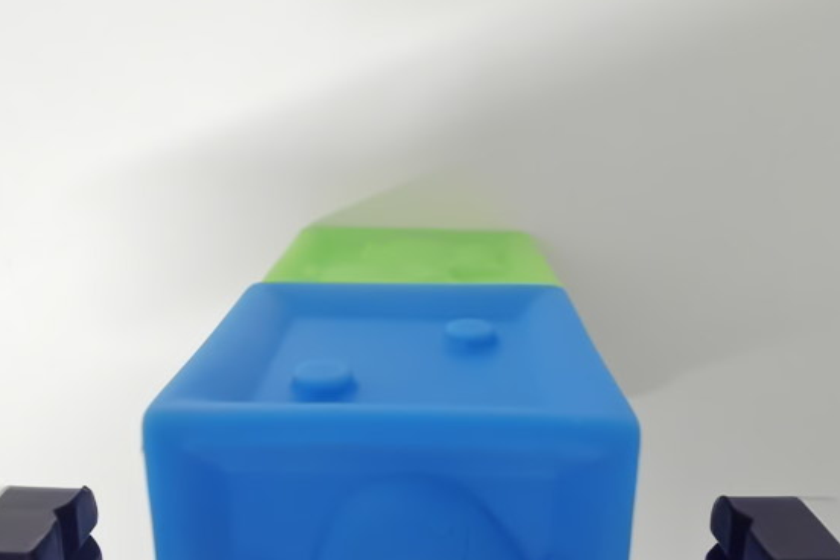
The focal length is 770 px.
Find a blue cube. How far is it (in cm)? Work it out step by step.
Pixel: (393, 467)
Endpoints: (149, 477), (635, 477)
Size in pixels = 635 − 149 = 486 px
Real size ≈ 5.4 cm
Depth = focal length × real size ÷ size in pixels = 770 × 5.4 ÷ 486 = 8.6 cm
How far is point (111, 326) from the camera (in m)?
0.185
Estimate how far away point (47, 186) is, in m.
0.175
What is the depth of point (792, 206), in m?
0.176
